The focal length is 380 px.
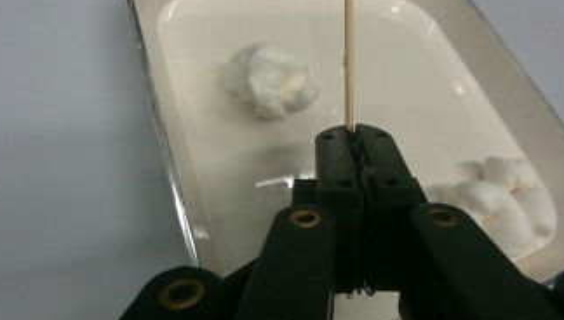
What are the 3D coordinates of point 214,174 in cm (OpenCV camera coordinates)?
(-2.0, 0.4, 11.6)

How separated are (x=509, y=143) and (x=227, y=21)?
0.129 metres

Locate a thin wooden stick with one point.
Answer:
(349, 23)

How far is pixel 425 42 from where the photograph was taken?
175 millimetres

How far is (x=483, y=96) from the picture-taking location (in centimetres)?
16.4

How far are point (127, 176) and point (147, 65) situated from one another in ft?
0.105

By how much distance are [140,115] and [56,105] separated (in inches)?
0.90

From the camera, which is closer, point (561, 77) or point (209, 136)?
point (209, 136)

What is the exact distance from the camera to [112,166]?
112 mm

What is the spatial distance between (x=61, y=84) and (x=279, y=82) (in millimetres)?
67

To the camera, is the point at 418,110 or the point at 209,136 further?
the point at 418,110

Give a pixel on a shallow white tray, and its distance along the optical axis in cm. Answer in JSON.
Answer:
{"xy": [145, 68], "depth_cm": 10.7}

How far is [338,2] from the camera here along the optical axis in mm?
171

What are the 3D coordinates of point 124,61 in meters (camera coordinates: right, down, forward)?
(-0.052, -0.033, 0.130)

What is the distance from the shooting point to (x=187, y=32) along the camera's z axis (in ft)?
0.461

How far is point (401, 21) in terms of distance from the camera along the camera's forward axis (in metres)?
0.178

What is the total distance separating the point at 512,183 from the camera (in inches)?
4.94

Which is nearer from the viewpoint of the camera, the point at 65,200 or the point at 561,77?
the point at 65,200

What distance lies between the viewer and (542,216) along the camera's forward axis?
119 mm
